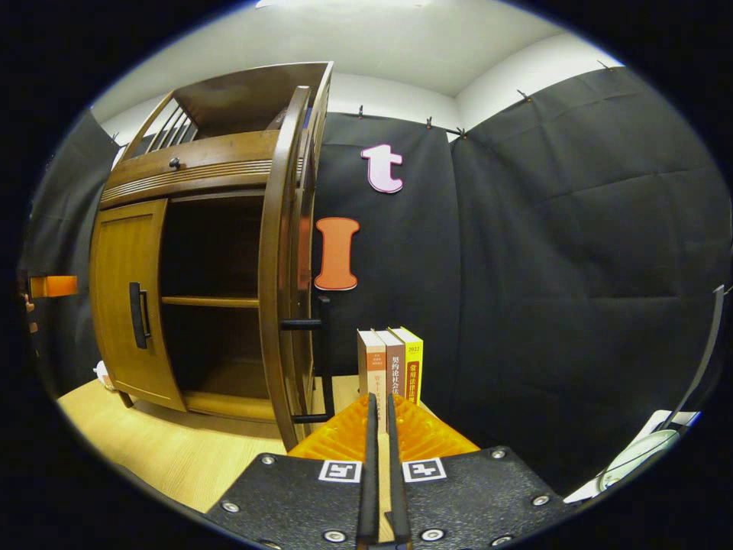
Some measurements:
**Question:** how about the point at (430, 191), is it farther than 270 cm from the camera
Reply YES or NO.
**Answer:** NO.

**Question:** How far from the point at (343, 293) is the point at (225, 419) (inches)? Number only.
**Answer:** 30.1

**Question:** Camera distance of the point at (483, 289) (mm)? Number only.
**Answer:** 1083

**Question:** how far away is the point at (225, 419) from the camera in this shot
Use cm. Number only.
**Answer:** 41.4

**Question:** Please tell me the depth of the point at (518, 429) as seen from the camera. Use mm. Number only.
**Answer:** 671

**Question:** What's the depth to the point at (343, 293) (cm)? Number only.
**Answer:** 107.9

